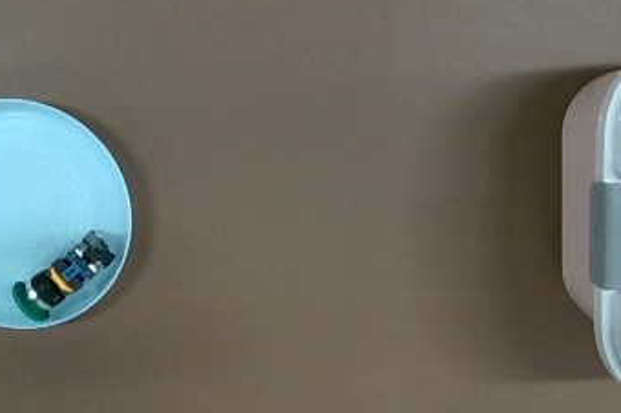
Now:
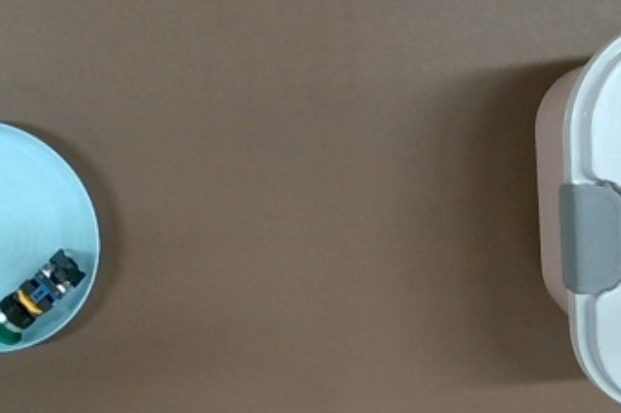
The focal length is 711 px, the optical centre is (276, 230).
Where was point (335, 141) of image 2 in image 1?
[366, 136]
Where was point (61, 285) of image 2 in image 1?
[92, 265]
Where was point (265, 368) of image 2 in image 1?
[287, 355]
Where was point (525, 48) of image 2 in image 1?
[555, 53]
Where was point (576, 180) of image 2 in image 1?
[607, 179]
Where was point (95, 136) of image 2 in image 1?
[132, 120]
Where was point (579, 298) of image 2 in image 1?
[606, 294]
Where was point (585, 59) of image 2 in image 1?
[617, 65]
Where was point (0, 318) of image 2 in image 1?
[31, 295]
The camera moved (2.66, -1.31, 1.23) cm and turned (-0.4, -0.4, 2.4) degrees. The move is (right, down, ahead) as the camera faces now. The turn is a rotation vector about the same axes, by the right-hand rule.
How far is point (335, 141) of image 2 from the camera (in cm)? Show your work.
In image 1: (366, 136)
Lens distortion: small
With the camera's turn undone = (366, 136) rotated by (0.4, 0.4, -2.4) degrees = (367, 127)
Shift in x = 367 - 335 = 32 px
Pixels from centre = 367 - 276 = 91 px
Depth = (focal length × move right - pixels from centre × move ahead) / shift = (711 × 2.66 - 91 × 1.23) / 32 = (1891.26 - 111.93) / 32 = 1779.33 / 32 = 55.6 cm
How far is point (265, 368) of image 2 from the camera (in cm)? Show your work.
In image 1: (287, 355)
Lens distortion: small
With the camera's turn undone = (287, 355) rotated by (0.4, 0.4, -2.4) degrees = (297, 349)
Shift in x = 297 - 265 = 32 px
Pixels from centre = 297 - 276 = 21 px
Depth = (focal length × move right - pixels from centre × move ahead) / shift = (711 × 2.66 - 21 × 1.23) / 32 = (1891.26 - 25.83) / 32 = 1865.43 / 32 = 58.3 cm
